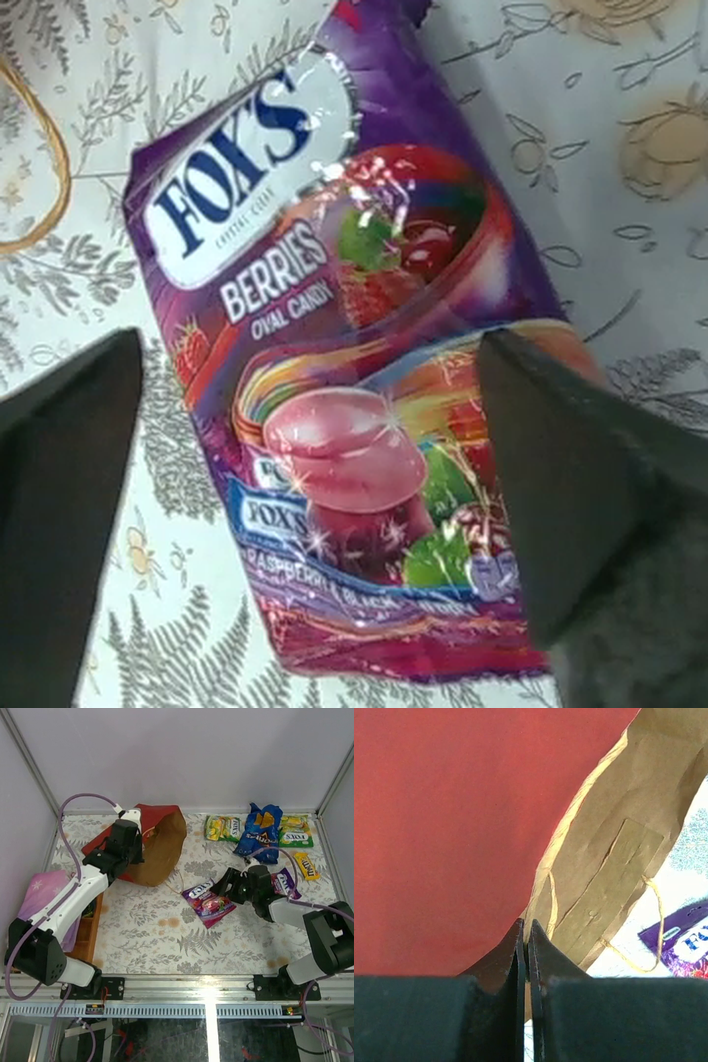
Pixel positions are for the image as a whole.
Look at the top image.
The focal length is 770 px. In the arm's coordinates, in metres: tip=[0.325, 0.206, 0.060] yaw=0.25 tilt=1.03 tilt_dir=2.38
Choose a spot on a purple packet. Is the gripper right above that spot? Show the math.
Purple packet: at (339, 222)
Spot straight below the gripper: (387, 330)
Gap right in the picture ≈ -0.010 m
Gap up in the picture ≈ 0.023 m
Picture right, in the arm's axes = (cos(yaw), sin(yaw)) = (cos(0.25), sin(0.25)) = (0.969, 0.247)
Picture up, in the arm's axes = (-sin(yaw), cos(yaw)) = (-0.247, 0.969)
Move = gap right × picture right + gap up × picture up = -0.010 × (0.969, 0.247) + 0.023 × (-0.247, 0.969) = (-0.015, 0.020) m
New position = tip + move = (0.325, 0.206) + (-0.015, 0.020) = (0.310, 0.226) m
Distance to move = √((-0.015)² + 0.020²) = 0.025 m
Lined up (within 0.02 m)? 0.025 ≥ 0.02, so no
